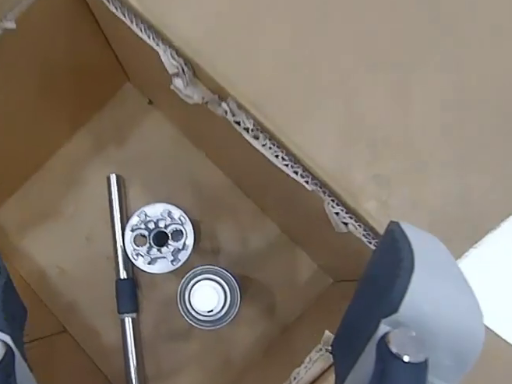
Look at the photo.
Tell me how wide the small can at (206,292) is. 5.7 centimetres
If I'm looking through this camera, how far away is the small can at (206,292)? 34.4 centimetres
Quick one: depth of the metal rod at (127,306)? 34.7 centimetres
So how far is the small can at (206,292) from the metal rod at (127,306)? 7.4 centimetres
